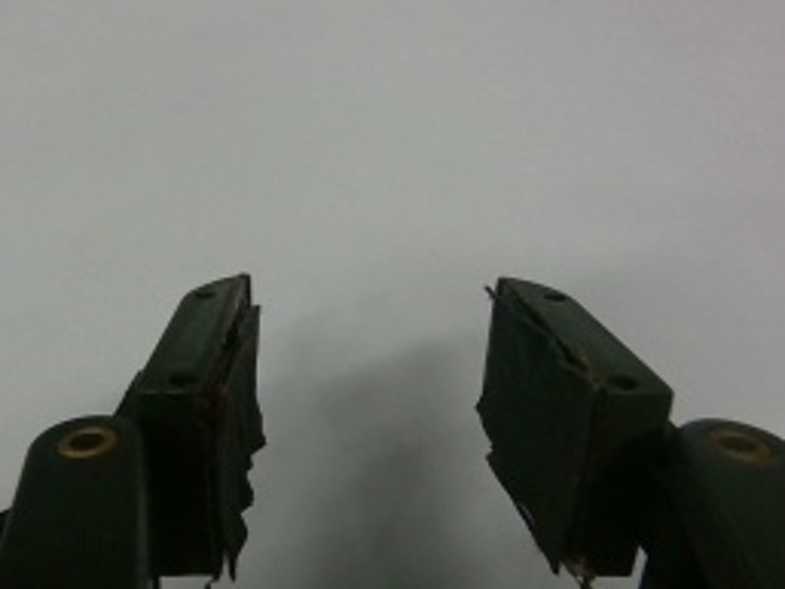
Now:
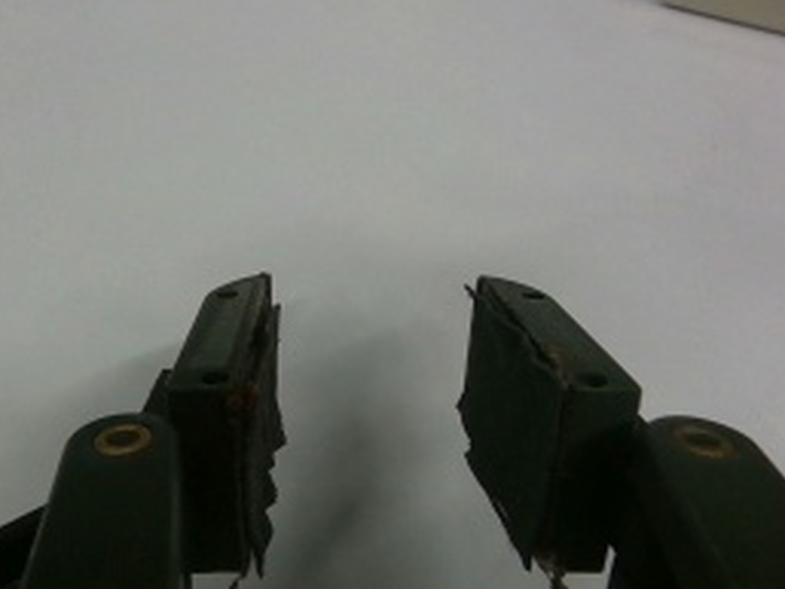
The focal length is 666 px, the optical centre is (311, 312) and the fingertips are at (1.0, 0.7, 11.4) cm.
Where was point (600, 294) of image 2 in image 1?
[702, 311]
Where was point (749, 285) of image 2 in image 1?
out of view
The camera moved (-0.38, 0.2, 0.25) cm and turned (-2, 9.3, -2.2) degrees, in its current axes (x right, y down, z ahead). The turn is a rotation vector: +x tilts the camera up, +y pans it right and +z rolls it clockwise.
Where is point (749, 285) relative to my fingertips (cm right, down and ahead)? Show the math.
Match in image 1: out of view, so can't triangulate
Estimated depth ≈ 14.4 cm
Right of the camera = (x - centre x) * depth / focal length = (749 - 311) * 14.4 / 666 = 9.5 cm
Down from the camera = (y - centre y) * depth / focal length = (285 - 312) * 14.4 / 666 = -0.6 cm
Offset = (right, down, depth) - fingertips = (9.5, -0.6, 14.4) - (1.0, 0.7, 11.4) = (8.5, -1.3, 3.0) cm
Is that point where the fingertips would close? no
